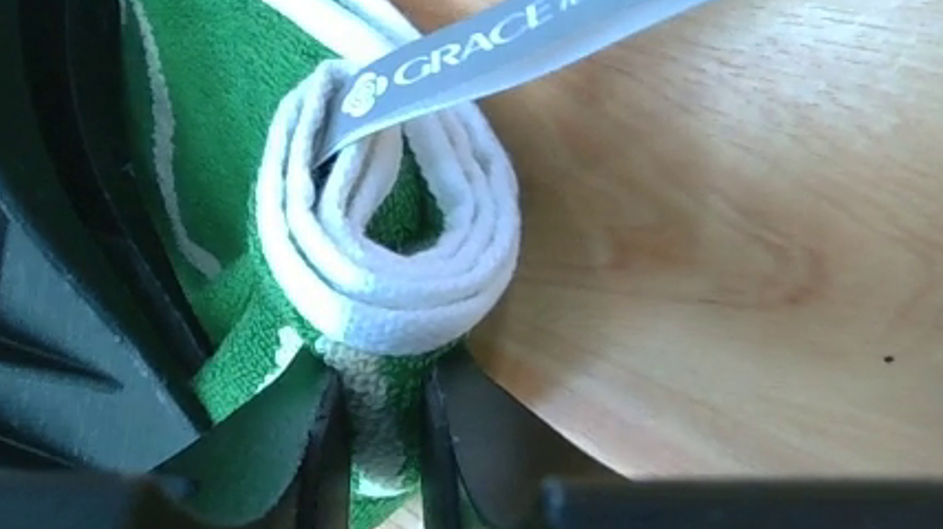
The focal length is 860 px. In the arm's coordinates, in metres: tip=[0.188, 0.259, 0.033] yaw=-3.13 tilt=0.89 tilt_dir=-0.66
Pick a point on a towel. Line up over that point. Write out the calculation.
Towel: pixel (366, 261)
Where the gripper would land: (473, 297)
Gap right in the image ~ 0.013 m (measured in the arm's xy plane; from this camera angle, the point appears left of the landing spot)
Gap up in the image ~ 0.024 m
Image right, in the arm's axes = (cos(yaw), sin(yaw)) = (cos(-3.13), sin(-3.13)) = (-1.000, -0.012)
Image up, in the arm's axes = (-sin(yaw), cos(yaw)) = (0.012, -1.000)
Move = gap right * image right + gap up * image up = 0.013 * (-1.000, -0.012) + 0.024 * (0.012, -1.000) = (-0.013, -0.024) m
Target = tip + move = (0.188, 0.259) + (-0.013, -0.024) = (0.175, 0.235) m
Length of the move = sqrt((-0.013)**2 + (-0.024)**2) = 0.027 m
Lined up before the move (within 0.02 m)? 0.027 >= 0.02, so no
